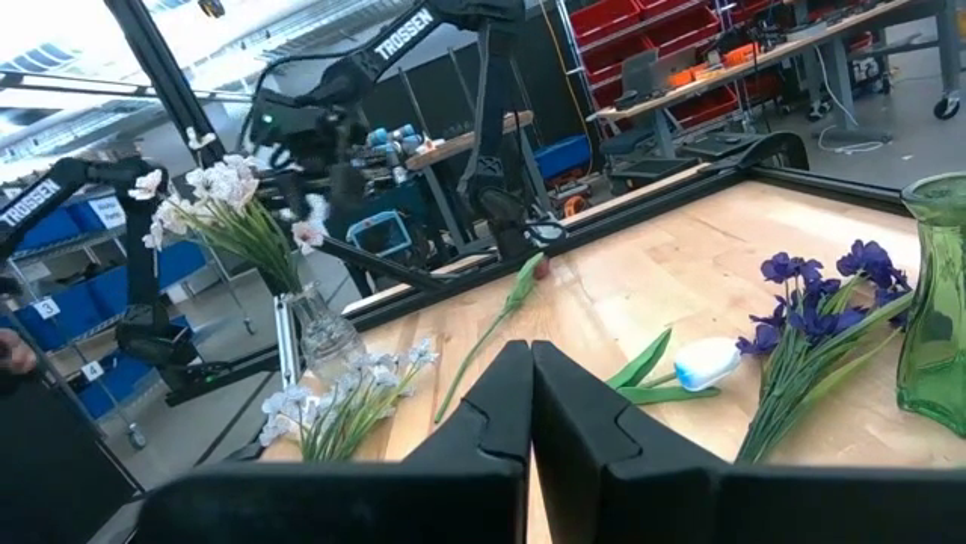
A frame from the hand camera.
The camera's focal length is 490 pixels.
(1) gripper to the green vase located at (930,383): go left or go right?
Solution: right
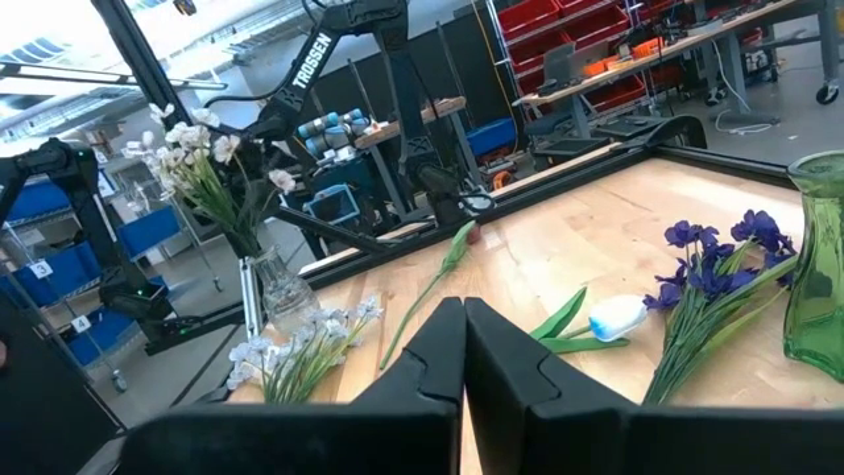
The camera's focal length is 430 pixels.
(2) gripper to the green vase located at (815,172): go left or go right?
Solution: right
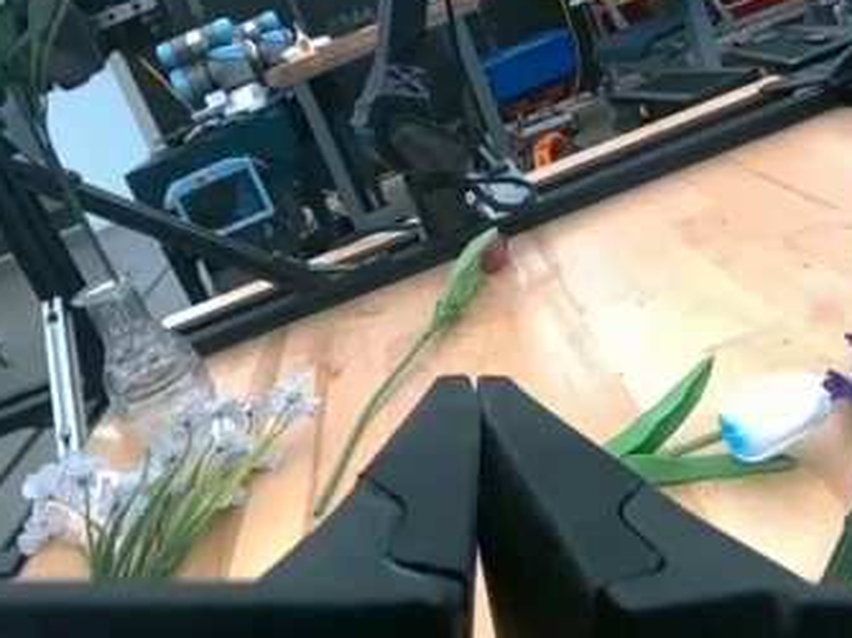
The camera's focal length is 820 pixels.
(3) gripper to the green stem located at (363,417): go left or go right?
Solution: left
